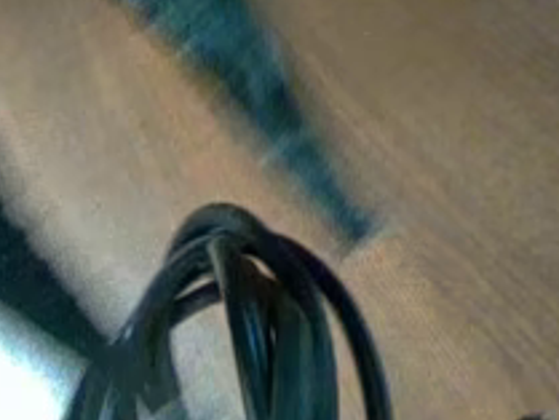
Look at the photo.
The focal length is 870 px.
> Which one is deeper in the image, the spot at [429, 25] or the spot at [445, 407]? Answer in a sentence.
As for the spot at [445, 407] and the spot at [429, 25], the farther away is the spot at [429, 25].
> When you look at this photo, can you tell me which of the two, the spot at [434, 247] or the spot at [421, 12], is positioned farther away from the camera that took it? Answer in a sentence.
Of the spot at [434, 247] and the spot at [421, 12], the one with the larger depth is the spot at [421, 12].
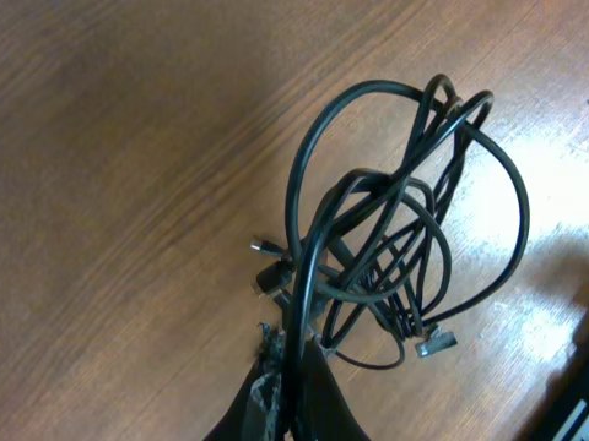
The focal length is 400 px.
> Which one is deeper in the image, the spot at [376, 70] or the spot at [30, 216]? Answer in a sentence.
As for the spot at [30, 216] and the spot at [376, 70], the farther away is the spot at [376, 70].
